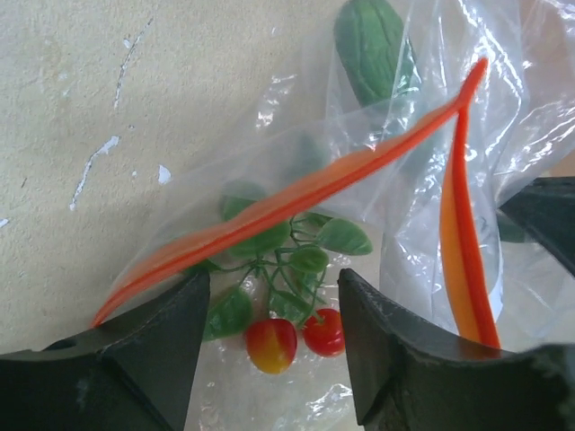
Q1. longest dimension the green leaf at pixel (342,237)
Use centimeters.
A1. Estimated 2.7 cm.

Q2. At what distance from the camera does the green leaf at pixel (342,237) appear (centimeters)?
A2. The camera is 17.1 cm from the green leaf at pixel (342,237).

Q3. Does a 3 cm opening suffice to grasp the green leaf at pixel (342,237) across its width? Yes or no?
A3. Yes.

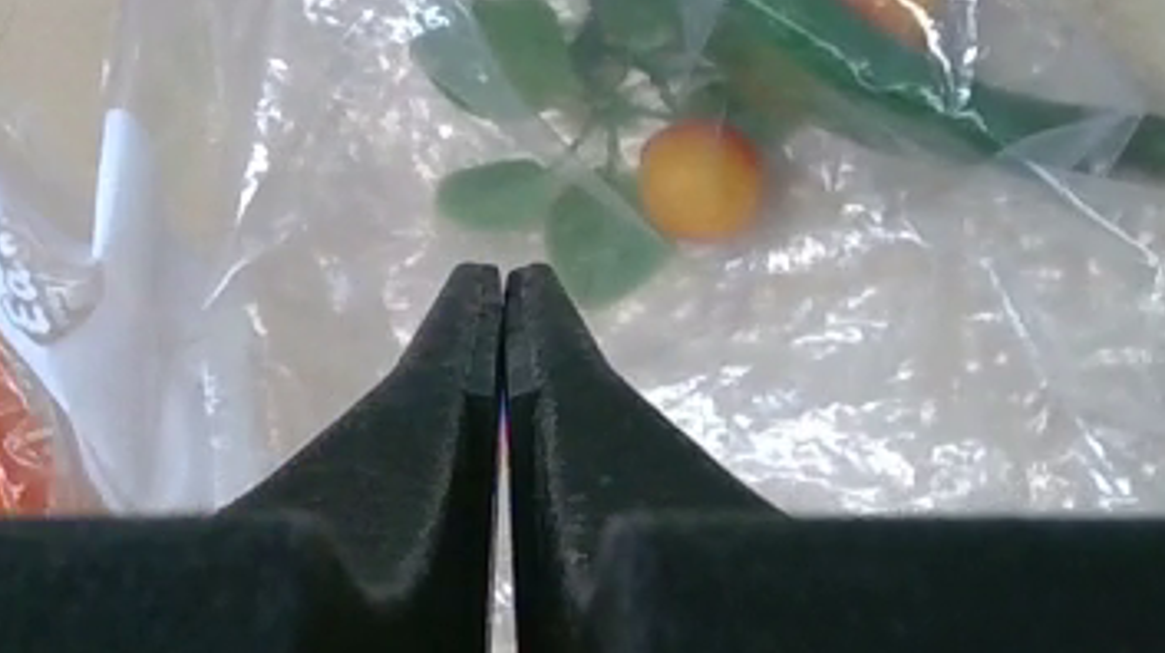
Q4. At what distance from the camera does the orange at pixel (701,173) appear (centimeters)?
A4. The camera is 25.1 cm from the orange at pixel (701,173).

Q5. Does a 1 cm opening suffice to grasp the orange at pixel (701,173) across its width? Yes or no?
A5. No.

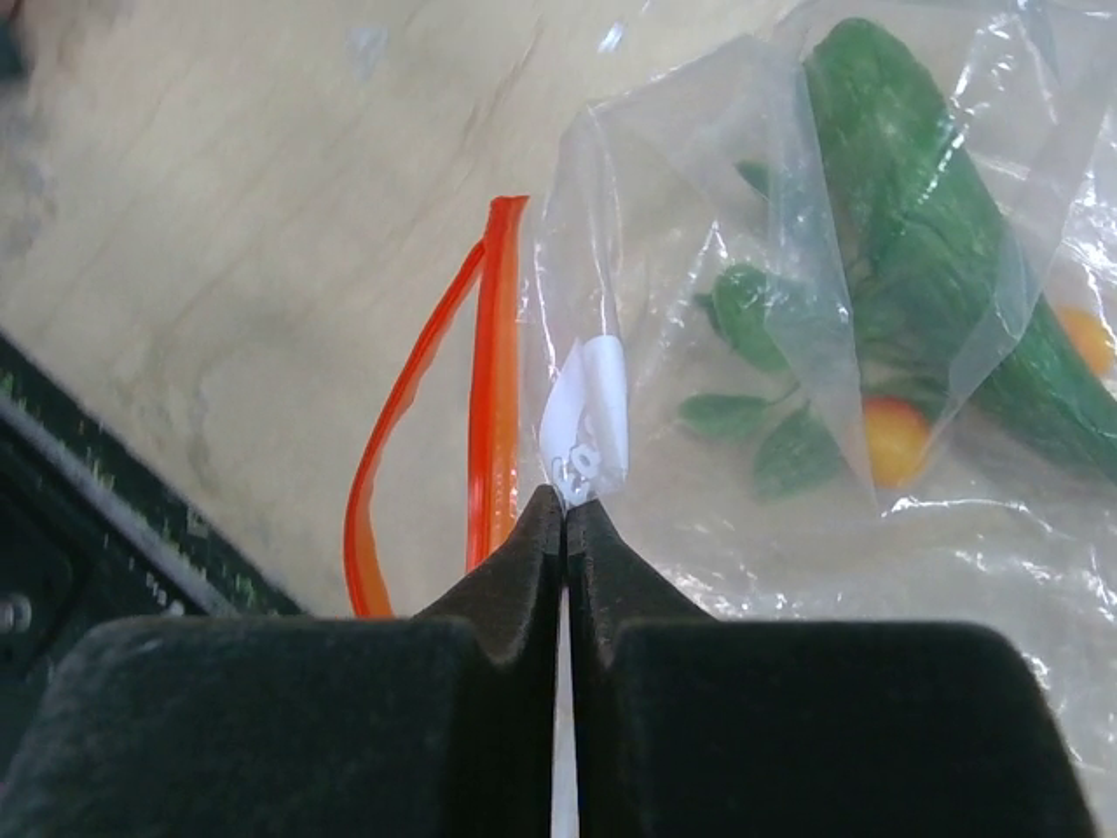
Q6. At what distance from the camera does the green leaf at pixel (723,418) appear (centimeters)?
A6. The camera is 21.1 cm from the green leaf at pixel (723,418).

